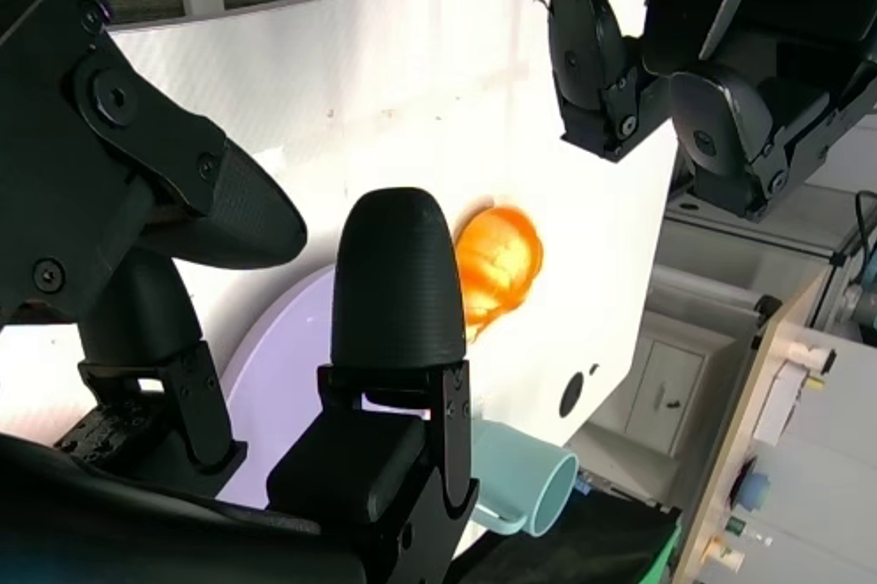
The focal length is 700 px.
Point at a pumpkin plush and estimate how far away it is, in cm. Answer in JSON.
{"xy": [502, 265], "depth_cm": 47.9}
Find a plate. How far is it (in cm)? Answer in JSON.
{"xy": [276, 383], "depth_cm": 38.1}
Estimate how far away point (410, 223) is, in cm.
12.5
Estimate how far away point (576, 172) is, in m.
0.604
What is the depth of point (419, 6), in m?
0.368
